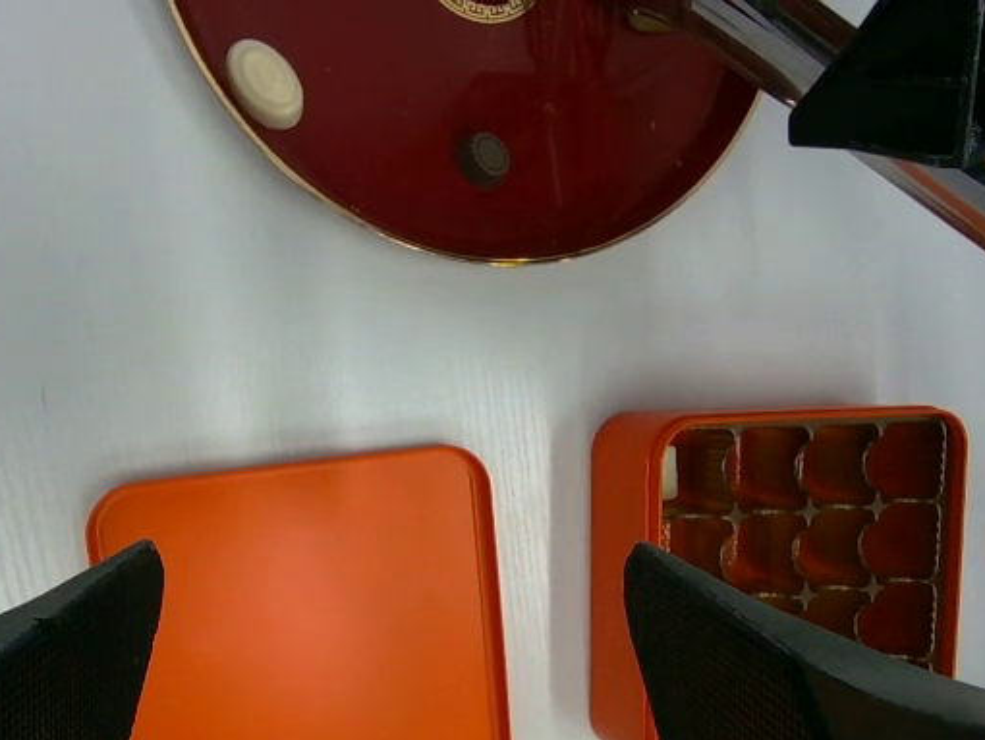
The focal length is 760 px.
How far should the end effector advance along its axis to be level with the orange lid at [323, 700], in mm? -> 66 mm
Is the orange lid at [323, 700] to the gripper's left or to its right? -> left
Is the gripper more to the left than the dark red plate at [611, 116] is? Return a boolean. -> true
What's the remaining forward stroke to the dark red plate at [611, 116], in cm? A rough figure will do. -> 29 cm
